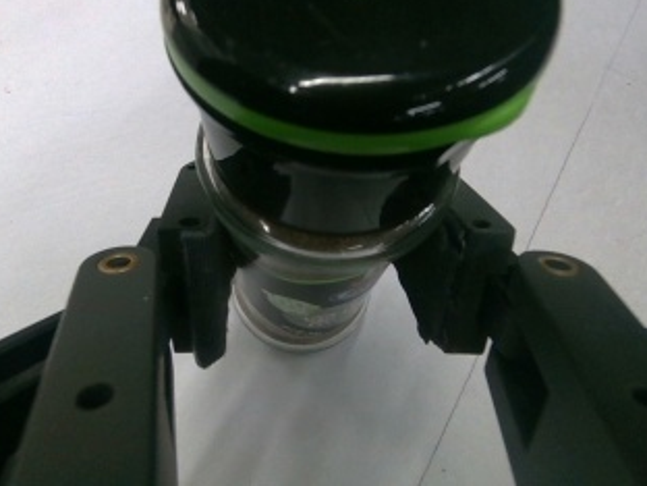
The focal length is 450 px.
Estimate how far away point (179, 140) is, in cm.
16.7
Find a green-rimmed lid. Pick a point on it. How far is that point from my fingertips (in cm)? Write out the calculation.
Where the fingertips would meet: pixel (304, 217), depth ≈ 10.8 cm
Green-rimmed lid: pixel (355, 71), depth ≈ 4.0 cm
Ahead = object depth − fingertip depth = 4.0 − 10.8 = -6.8 cm
Right of the fingertips ≈ 0.2 cm
Down from the fingertips ≈ -1.0 cm
Total distance = √(ahead² + right² + down²) = √((-6.8)² + 0.2² + (-1.0)²) = 6.9 cm
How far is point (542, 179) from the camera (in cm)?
16.3
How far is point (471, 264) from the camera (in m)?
0.075
